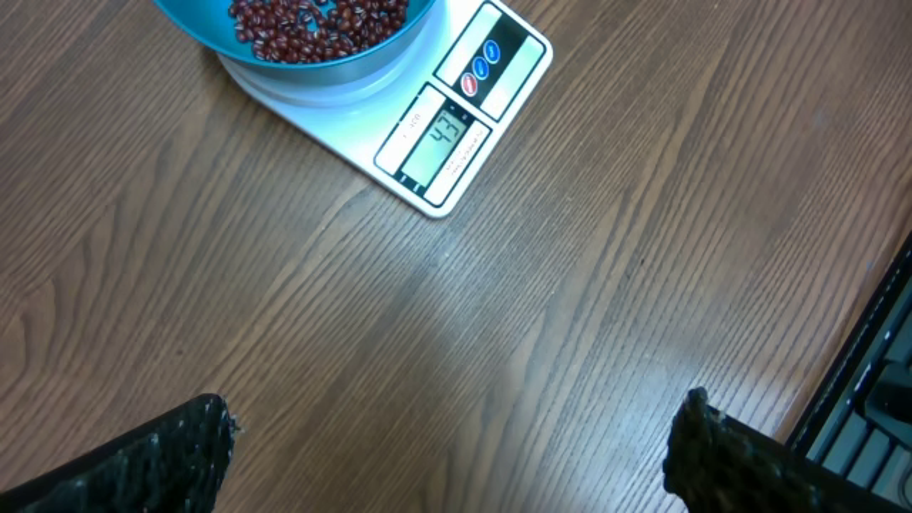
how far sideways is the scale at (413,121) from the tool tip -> Left by 2.9cm.
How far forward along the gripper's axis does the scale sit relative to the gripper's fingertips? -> 24.8cm.
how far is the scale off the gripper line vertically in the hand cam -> Up by 1.7cm.
